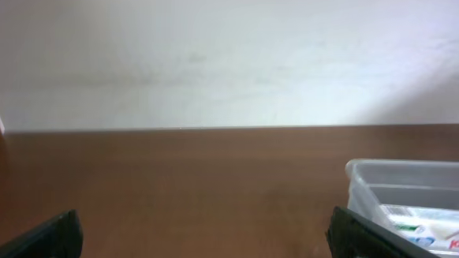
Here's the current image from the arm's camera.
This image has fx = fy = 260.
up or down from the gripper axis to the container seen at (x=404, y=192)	down
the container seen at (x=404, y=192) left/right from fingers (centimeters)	right: 22.7
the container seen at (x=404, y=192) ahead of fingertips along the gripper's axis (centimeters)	16.1
